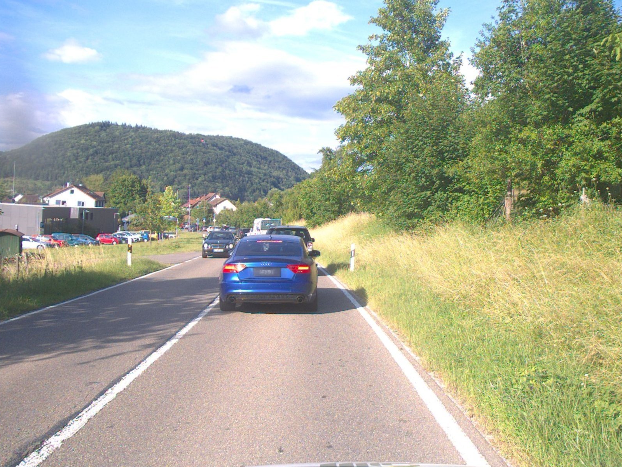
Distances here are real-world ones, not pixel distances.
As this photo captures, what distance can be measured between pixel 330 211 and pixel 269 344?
202ft

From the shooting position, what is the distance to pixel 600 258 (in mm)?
10031

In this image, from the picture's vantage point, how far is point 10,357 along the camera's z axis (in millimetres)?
7523

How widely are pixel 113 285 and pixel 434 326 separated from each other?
10446 mm

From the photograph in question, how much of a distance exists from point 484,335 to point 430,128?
22.4 m

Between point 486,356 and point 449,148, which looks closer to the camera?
point 486,356

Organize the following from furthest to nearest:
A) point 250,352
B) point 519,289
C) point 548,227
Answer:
point 548,227, point 519,289, point 250,352

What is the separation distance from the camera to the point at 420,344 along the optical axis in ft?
26.7

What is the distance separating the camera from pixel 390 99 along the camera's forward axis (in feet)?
113

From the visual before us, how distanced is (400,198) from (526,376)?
2488 cm

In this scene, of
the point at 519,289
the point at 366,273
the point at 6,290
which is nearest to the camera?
the point at 519,289

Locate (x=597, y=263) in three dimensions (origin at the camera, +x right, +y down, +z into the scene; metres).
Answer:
(4.57, 0.45, 9.83)

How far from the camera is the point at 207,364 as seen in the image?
726cm

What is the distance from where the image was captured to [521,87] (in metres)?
19.9

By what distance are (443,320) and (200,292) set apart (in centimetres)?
762

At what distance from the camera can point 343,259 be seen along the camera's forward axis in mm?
26370

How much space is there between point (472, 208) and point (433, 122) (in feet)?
15.7

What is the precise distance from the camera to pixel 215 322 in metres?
10.4

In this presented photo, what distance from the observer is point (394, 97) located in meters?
35.0

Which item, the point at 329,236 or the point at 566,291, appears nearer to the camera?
the point at 566,291

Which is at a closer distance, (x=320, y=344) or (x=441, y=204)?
(x=320, y=344)

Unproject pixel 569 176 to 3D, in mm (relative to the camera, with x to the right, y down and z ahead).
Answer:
(6506, -1365, 15526)

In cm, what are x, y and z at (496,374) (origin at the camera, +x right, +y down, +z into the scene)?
(186, 135, 625)
